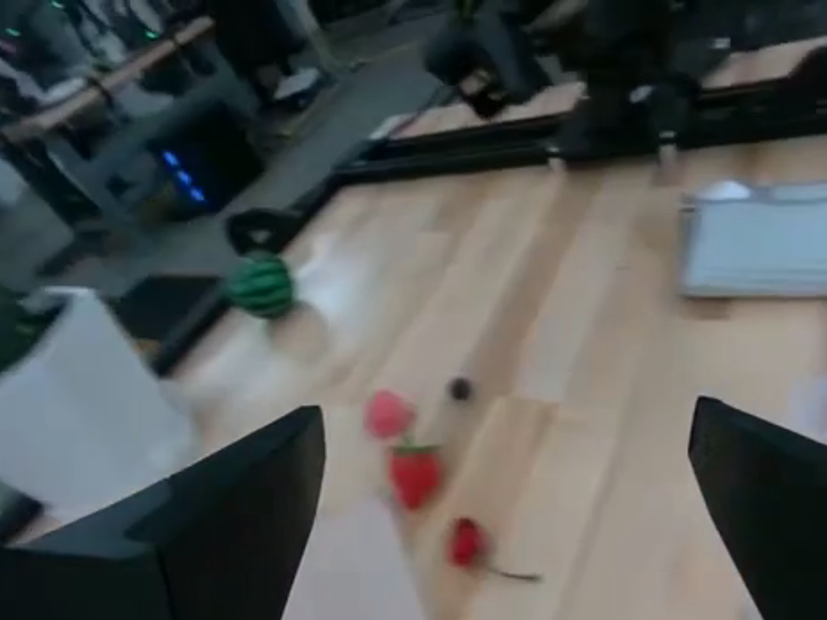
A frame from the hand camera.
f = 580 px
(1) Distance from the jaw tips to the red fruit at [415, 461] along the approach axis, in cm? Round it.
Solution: Around 20 cm
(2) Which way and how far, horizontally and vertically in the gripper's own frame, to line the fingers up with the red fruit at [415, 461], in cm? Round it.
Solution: 3 cm to the left; 14 cm down
